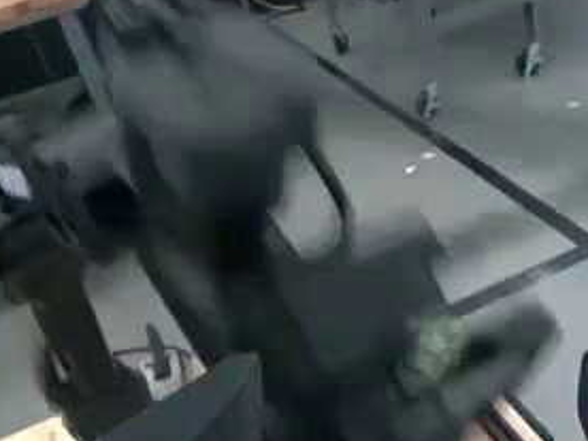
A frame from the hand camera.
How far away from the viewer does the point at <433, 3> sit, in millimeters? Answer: 3370 mm.
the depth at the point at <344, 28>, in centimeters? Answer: 453.0 cm.
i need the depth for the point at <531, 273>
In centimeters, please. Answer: 212.4 cm.
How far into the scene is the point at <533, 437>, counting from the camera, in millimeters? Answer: 702 mm.
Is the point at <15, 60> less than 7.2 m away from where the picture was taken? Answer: Yes.
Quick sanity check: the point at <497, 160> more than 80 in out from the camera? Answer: Yes.
